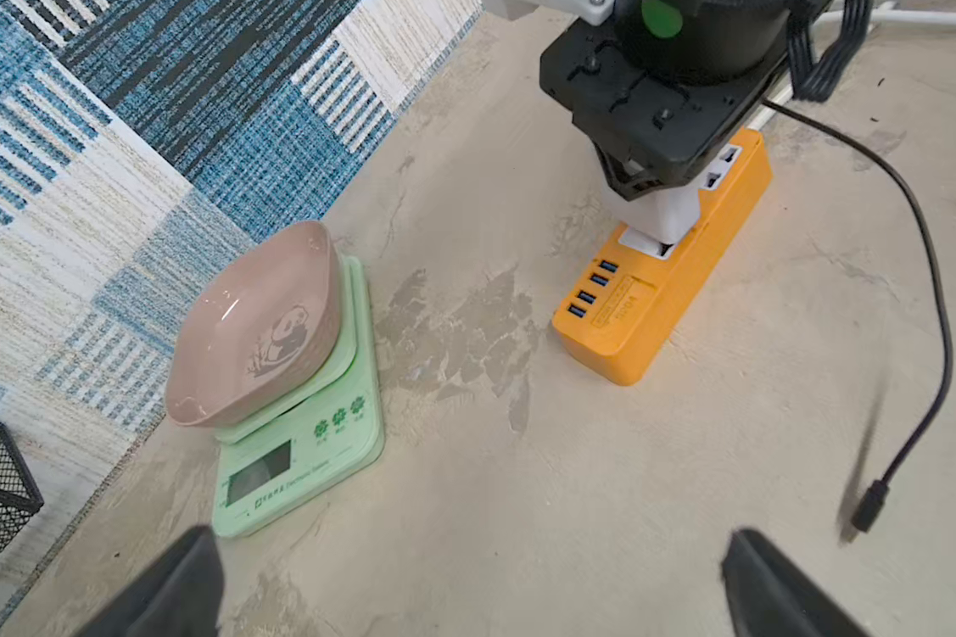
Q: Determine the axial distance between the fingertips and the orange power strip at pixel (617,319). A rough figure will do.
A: about 19 centimetres
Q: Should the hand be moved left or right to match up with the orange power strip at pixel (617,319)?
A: right
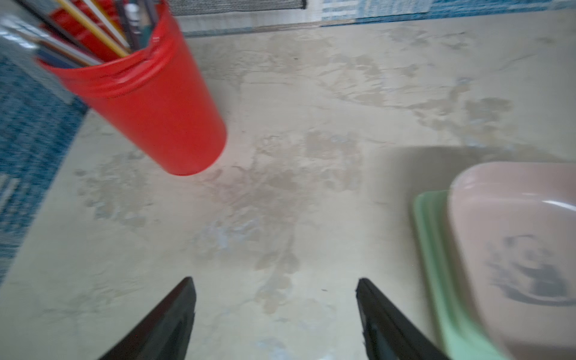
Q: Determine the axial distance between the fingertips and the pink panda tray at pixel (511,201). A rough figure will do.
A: about 12 centimetres
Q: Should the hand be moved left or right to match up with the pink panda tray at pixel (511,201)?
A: right
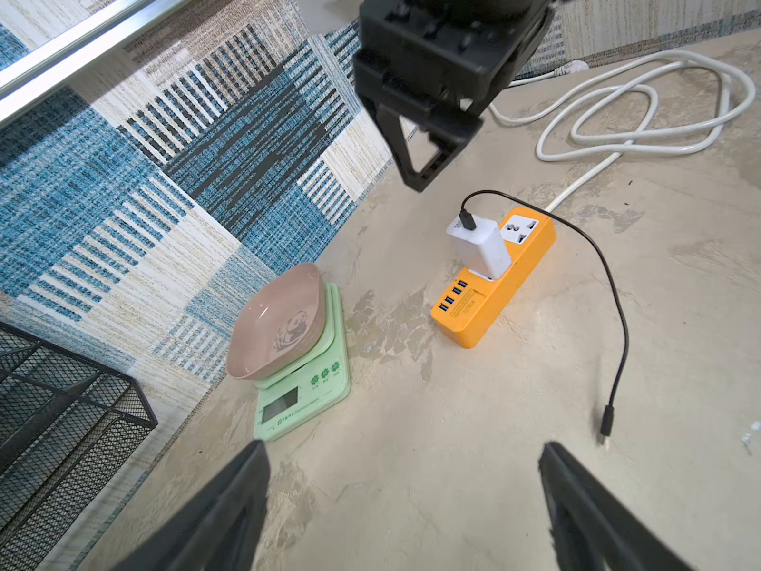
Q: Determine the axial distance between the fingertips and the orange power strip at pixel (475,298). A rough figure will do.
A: about 21 centimetres
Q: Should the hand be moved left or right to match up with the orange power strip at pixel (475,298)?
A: right
